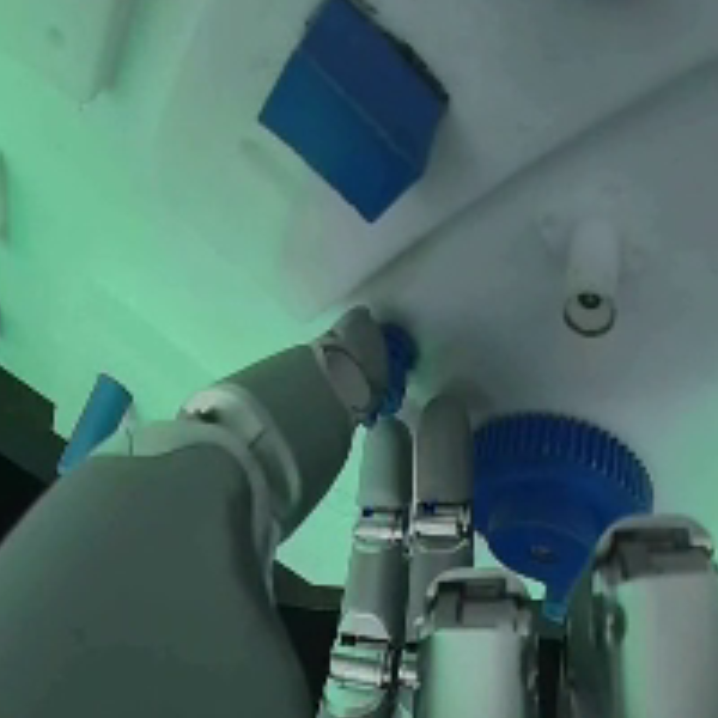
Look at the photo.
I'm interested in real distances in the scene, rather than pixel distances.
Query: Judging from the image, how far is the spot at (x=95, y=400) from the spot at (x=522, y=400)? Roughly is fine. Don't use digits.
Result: Fifteen centimetres.
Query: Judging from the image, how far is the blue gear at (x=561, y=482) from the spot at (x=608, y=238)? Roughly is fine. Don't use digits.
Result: Six centimetres.
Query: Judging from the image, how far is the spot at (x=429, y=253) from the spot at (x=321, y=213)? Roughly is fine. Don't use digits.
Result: Two centimetres.
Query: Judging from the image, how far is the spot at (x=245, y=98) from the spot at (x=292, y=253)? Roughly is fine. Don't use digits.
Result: Three centimetres.
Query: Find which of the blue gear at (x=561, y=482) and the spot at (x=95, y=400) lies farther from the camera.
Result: The spot at (x=95, y=400).
